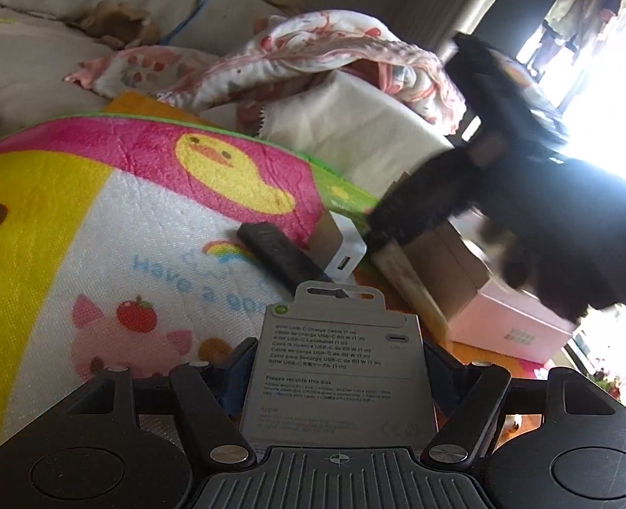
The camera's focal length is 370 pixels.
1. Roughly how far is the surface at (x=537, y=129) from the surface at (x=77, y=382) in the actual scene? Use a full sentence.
distance from the surface at (x=537, y=129) to the surface at (x=77, y=382) is roughly 223 millimeters
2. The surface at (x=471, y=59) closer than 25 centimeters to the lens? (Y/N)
Y.
